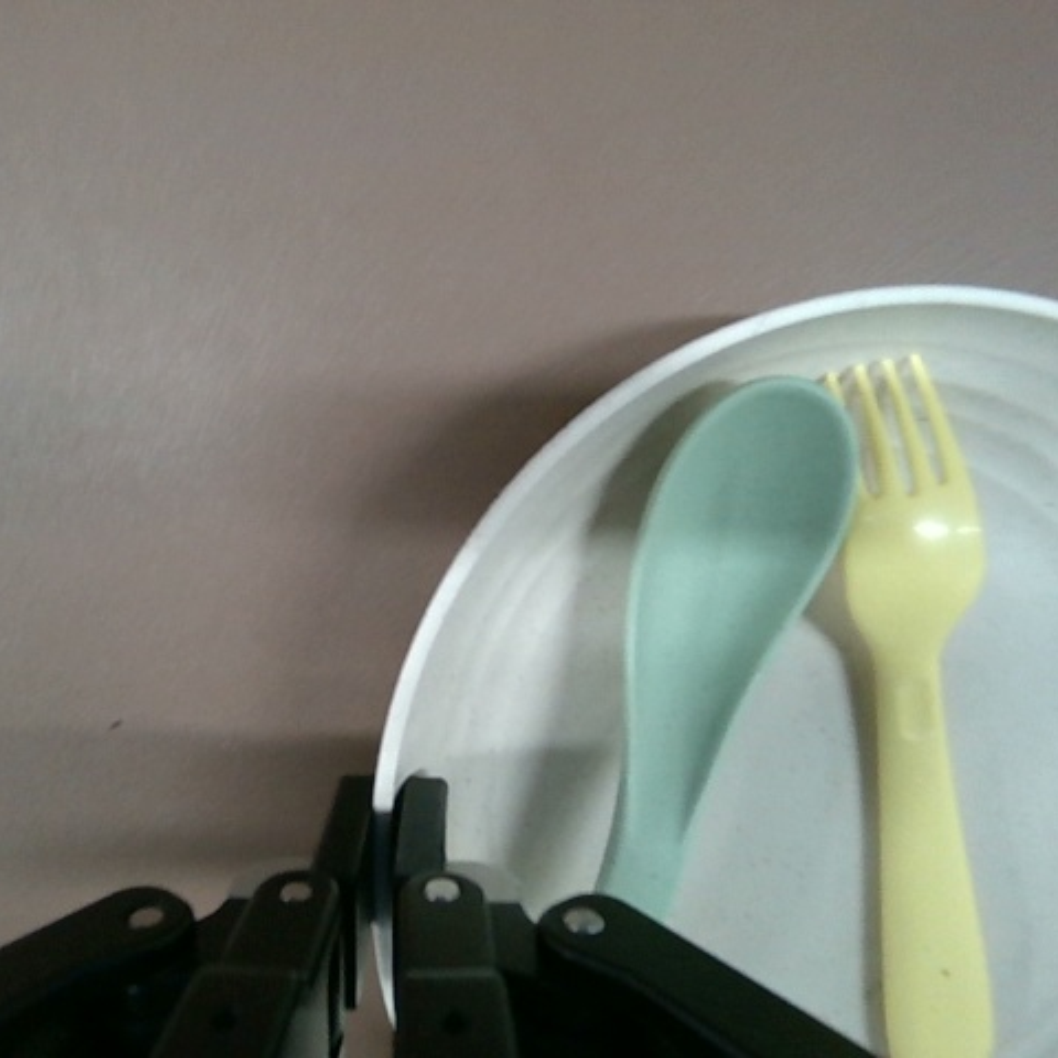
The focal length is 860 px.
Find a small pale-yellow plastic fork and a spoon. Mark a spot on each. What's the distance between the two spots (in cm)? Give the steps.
Small pale-yellow plastic fork: pixel (913, 549), depth ≈ 17.1 cm
Spoon: pixel (748, 512), depth ≈ 16.4 cm
Difference in the image plane ≈ 3.6 cm
Depth difference = 17.1 - 16.4 = 0.7 cm
Straight-line distance = sqrt(difference in the image plane^2 + depth difference^2) = sqrt(3.6^2 + 0.7^2) = 3.7 cm
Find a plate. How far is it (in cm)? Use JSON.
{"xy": [508, 699], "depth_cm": 17.6}
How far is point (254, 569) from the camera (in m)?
0.166
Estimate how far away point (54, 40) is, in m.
0.154
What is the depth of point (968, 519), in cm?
16.9
